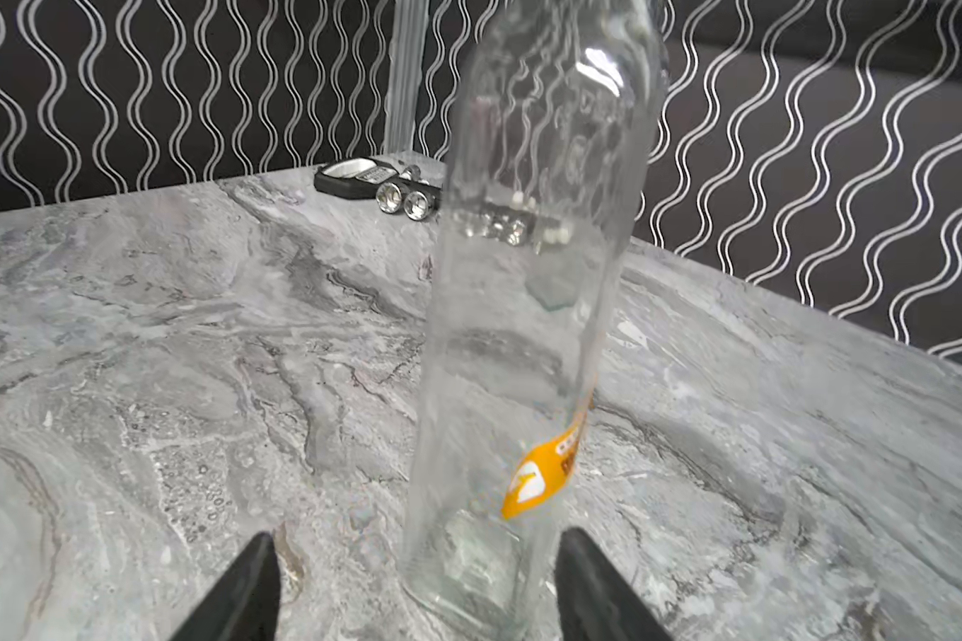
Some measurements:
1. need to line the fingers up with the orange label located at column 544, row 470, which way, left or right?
right
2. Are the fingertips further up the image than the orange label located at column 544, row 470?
No
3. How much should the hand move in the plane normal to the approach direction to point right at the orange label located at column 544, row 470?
1.5 inches right, 1.1 inches down
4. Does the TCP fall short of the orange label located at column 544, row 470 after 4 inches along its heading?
No
